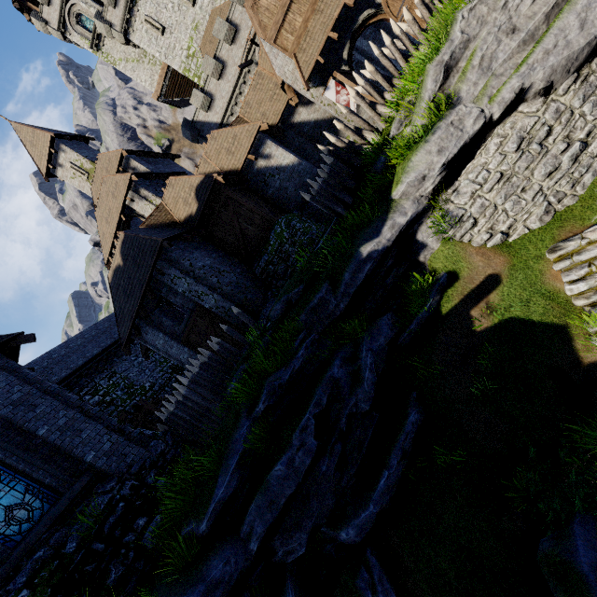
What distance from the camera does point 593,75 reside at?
24.3 ft

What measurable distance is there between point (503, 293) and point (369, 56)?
2484 cm

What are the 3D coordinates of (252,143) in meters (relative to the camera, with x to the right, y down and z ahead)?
(-2.56, -8.60, 16.53)

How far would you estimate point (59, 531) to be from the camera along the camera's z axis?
708 cm

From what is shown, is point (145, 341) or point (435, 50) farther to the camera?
point (145, 341)

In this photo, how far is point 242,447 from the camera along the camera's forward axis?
7.06m

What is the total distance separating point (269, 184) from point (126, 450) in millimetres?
14730

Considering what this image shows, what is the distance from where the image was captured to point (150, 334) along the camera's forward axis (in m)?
15.8

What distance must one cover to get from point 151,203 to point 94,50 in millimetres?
33611

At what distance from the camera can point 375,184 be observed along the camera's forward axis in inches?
399

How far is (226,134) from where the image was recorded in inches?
702

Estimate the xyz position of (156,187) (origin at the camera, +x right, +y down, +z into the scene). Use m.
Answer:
(-9.60, -7.46, 20.14)

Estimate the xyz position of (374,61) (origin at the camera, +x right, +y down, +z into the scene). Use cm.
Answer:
(613, -1915, 2408)

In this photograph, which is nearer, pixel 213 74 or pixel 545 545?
pixel 545 545

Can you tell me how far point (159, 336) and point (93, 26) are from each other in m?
43.0

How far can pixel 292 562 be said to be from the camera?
23.5 feet

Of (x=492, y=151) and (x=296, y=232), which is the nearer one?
(x=492, y=151)

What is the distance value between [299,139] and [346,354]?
1588 centimetres

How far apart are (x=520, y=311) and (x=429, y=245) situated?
3.01m

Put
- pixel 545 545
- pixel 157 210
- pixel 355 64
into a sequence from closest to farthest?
pixel 545 545 < pixel 157 210 < pixel 355 64

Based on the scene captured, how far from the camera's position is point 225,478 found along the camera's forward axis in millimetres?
6695

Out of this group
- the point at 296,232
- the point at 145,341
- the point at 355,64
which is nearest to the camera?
the point at 296,232

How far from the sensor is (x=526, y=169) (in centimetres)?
803
